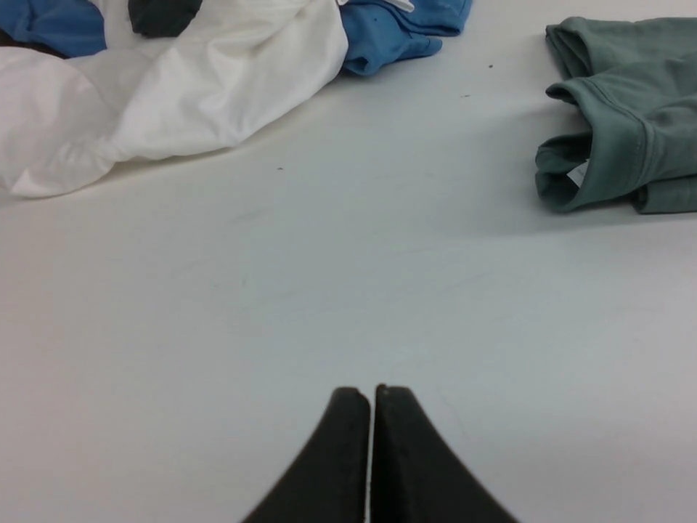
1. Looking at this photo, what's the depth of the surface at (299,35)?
approx. 463 millimetres
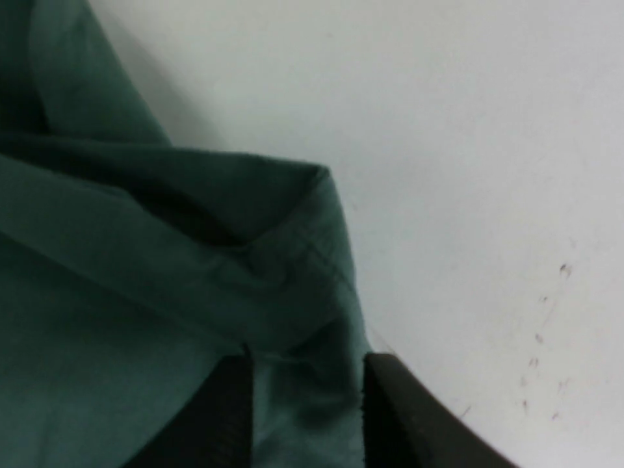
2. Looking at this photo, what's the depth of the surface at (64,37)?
approx. 157 millimetres
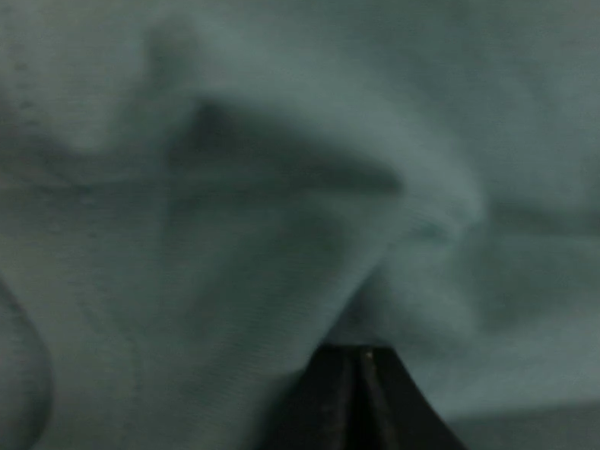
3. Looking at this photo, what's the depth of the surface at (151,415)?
approx. 124 millimetres
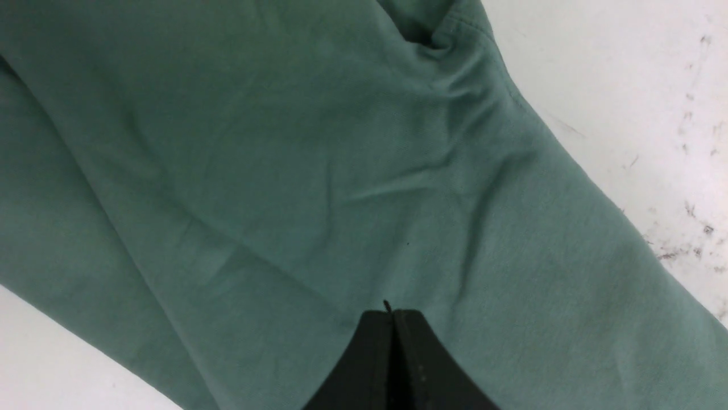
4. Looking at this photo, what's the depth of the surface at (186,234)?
approx. 244 millimetres
